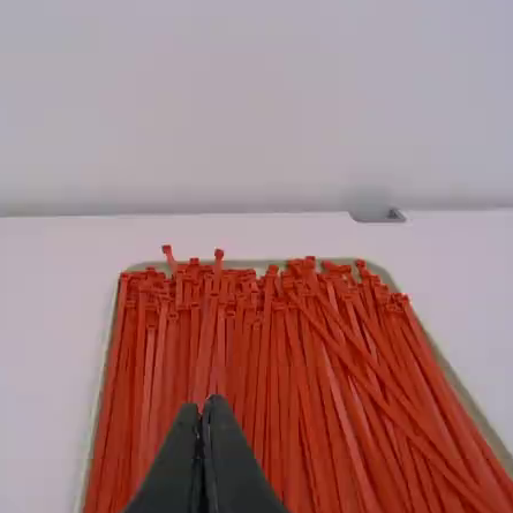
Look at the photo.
how far ahead along the gripper direction is the heaped tray at column 510, row 464
Give it in m. Digits only.
Answer: 0.126
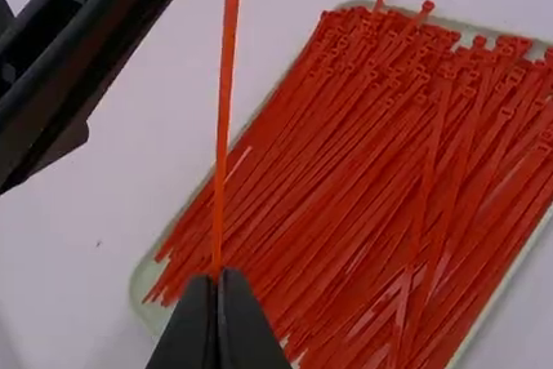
how far ahead along the gripper direction is the heaped tray at column 154, row 315
Give it in m. Digits only.
Answer: 0.260
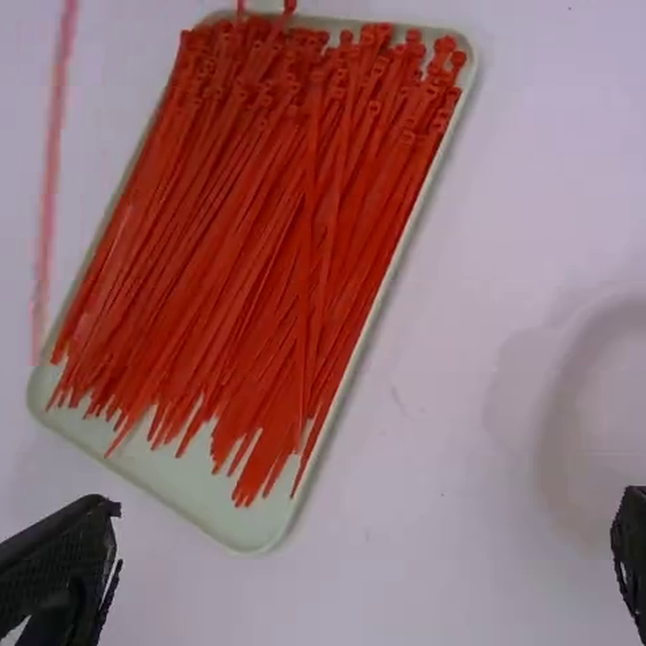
how far ahead along the gripper direction is the heaped tray at column 183, row 483
Give it in m. Digits only.
Answer: 0.210
